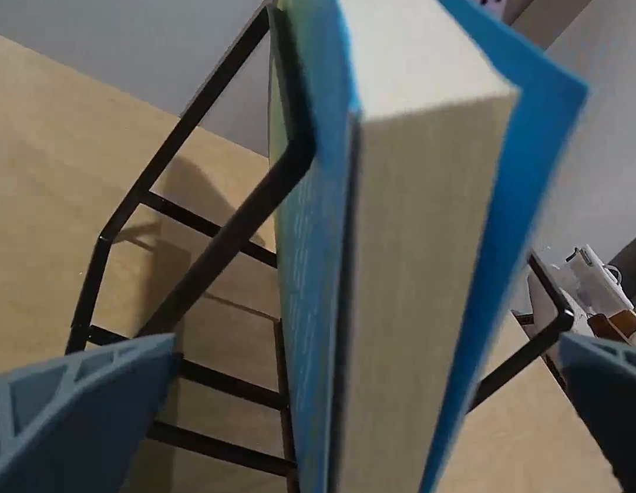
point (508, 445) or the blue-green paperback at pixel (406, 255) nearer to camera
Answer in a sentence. Of point (508, 445) and the blue-green paperback at pixel (406, 255), the one in front from the camera's view is the blue-green paperback at pixel (406, 255).
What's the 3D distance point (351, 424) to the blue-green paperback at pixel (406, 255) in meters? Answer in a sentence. Point (351, 424) and the blue-green paperback at pixel (406, 255) are 0.033 m apart.
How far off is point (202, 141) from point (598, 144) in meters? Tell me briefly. The distance of point (598, 144) from point (202, 141) is about 1.901 m.
